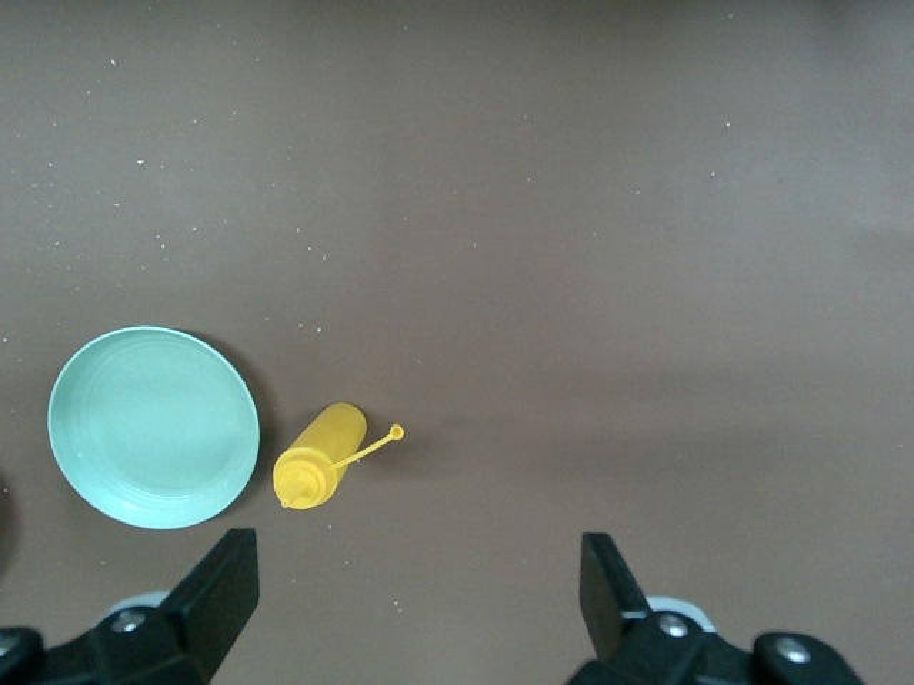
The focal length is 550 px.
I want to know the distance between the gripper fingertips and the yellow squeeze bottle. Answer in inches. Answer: 10.2 inches
